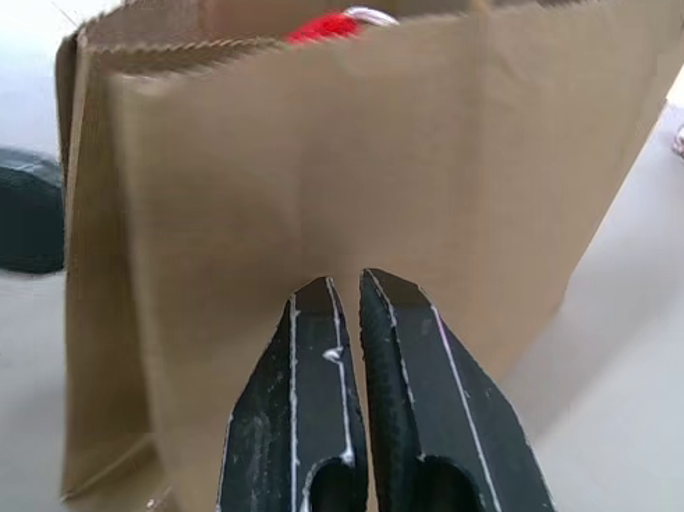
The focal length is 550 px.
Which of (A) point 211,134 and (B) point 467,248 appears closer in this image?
(A) point 211,134

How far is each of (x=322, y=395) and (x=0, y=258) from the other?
9.6 centimetres

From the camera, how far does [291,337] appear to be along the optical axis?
7.3 cm

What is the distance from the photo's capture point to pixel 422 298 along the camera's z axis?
79mm

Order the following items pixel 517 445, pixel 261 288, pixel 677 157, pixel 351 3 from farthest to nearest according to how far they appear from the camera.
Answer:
pixel 677 157 → pixel 351 3 → pixel 261 288 → pixel 517 445

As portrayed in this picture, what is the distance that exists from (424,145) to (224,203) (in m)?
0.043

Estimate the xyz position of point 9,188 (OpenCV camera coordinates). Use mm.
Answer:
(-71, -14, 110)

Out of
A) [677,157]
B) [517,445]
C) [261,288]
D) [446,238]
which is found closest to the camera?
[517,445]

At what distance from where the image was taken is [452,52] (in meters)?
0.098

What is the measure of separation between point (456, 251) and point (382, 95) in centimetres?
5.2

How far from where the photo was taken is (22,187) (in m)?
0.109

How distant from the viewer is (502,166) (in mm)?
128

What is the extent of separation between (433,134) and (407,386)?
0.056m

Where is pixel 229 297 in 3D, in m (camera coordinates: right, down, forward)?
(-0.019, 0.007, 0.090)

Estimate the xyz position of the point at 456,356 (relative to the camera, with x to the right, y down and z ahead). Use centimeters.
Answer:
(1.4, 1.3, 7.0)

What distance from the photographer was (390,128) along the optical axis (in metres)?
0.096

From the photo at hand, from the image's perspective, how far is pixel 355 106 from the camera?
0.288 ft

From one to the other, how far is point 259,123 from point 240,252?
2.1cm

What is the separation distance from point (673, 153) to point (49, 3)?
1.733 feet

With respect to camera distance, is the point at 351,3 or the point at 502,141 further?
the point at 351,3

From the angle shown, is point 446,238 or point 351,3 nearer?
point 446,238

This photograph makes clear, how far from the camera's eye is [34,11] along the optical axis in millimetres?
457

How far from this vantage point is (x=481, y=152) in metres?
0.119
